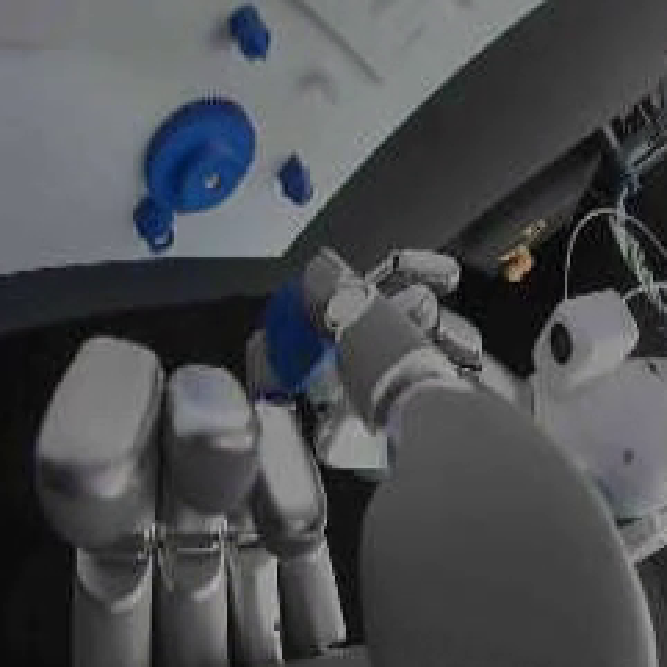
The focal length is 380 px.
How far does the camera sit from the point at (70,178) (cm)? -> About 15cm
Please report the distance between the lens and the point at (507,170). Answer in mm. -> About 498mm
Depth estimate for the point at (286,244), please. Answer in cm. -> About 35cm
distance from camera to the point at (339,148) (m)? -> About 0.27m
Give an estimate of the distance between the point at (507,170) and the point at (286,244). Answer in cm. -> About 35cm
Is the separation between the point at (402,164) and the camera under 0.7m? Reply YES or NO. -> YES
